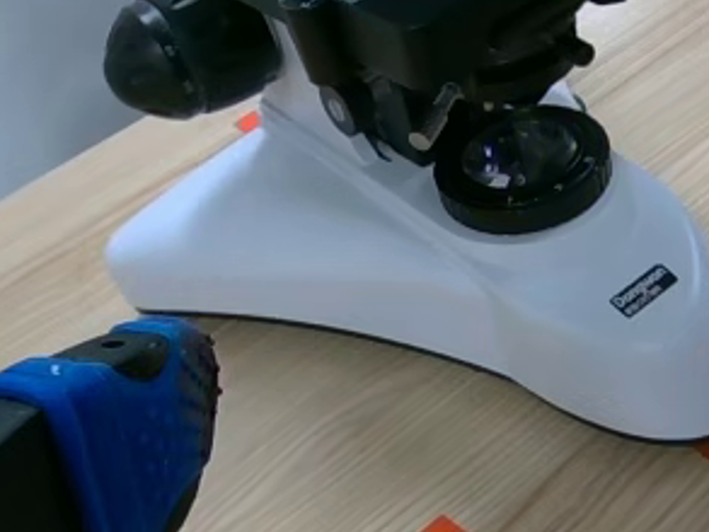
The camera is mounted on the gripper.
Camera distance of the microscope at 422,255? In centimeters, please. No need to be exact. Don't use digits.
Thirty-six centimetres
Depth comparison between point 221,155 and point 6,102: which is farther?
Point 6,102
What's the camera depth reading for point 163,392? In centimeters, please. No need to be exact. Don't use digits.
Eleven centimetres
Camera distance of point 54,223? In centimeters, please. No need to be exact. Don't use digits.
Fifty-seven centimetres
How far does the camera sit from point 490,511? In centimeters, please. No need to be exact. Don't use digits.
Thirty-four centimetres
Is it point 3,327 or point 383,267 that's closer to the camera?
Point 383,267
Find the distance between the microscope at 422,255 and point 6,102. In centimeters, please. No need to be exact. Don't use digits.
One hundred twenty-one centimetres
